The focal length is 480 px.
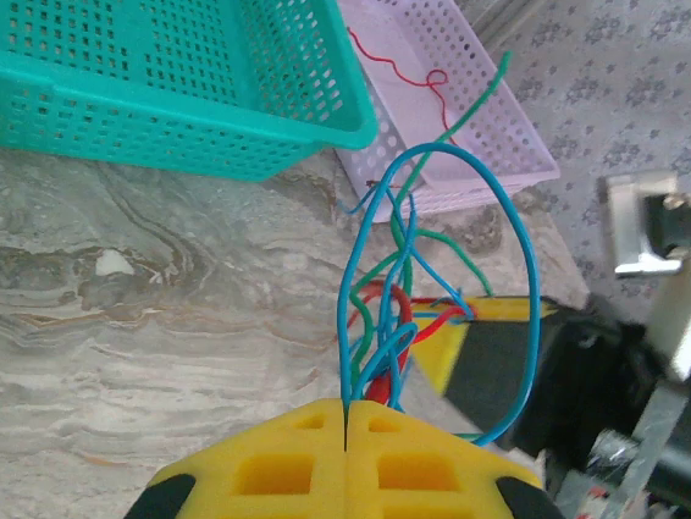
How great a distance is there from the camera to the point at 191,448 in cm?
27.1

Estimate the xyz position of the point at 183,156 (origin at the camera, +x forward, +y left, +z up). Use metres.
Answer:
(0.318, 0.109, 0.069)

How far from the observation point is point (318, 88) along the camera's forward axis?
365mm

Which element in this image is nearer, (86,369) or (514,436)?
(514,436)

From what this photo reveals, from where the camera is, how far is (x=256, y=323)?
13.05 inches

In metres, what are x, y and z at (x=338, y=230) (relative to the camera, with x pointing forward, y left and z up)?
(0.419, 0.006, 0.026)

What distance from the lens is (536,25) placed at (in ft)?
2.486

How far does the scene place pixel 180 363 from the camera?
28.9 centimetres

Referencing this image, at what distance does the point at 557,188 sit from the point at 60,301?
0.699m

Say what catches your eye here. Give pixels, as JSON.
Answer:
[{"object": "blue cable", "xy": [346, 357]}]

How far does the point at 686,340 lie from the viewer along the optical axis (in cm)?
16.9

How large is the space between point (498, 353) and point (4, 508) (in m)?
0.229

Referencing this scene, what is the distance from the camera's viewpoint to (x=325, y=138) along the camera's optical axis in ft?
0.966

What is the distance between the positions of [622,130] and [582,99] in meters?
0.077

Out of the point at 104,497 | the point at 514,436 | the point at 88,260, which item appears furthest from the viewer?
the point at 88,260

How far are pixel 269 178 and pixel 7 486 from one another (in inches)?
10.45

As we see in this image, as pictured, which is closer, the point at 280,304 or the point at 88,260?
the point at 88,260

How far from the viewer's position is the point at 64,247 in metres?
0.279
